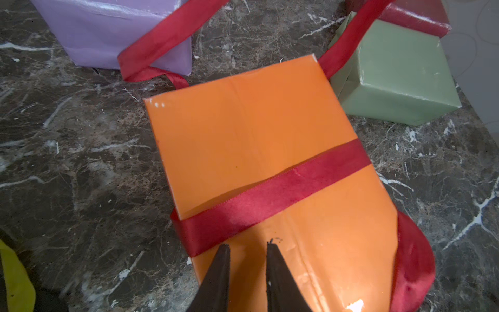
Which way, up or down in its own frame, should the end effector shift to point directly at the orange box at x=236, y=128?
up
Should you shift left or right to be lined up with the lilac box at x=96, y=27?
left
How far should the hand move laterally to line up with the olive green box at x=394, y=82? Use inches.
8.1 inches to the right
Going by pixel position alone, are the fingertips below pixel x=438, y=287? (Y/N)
N
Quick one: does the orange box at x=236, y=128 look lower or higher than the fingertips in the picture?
higher
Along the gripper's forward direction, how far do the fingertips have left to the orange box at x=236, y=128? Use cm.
5.1 centimetres
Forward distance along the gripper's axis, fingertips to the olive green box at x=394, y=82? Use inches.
7.8 inches
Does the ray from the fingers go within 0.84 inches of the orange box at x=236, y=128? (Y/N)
N
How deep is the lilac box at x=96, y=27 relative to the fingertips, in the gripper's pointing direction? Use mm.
150 millimetres
